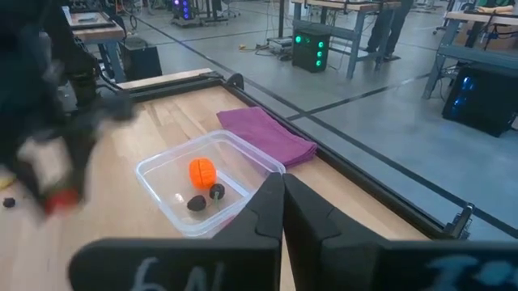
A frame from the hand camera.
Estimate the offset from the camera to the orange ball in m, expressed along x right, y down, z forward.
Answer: [-0.087, 0.041, 0.415]
